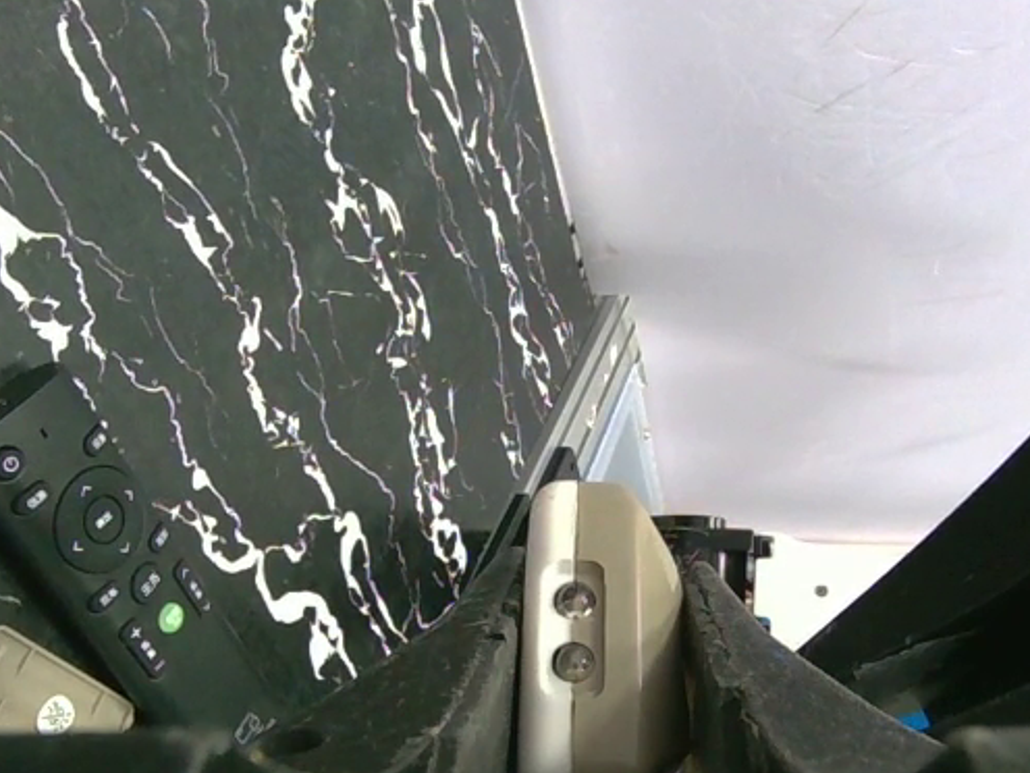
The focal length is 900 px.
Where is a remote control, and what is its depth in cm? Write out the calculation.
Location: (115, 564)
Edges: (59, 613), (173, 527)
Span in pixels = sqrt((173 - 59)**2 + (613 - 527)**2) = 143 px
Actual span ~ 3.8 cm
Distance from the camera = focal length * actual span / span in pixels = 900 * 3.8 / 143 = 23.9 cm
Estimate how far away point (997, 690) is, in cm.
18.3
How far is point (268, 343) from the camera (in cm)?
33.6
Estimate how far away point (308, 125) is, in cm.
35.5
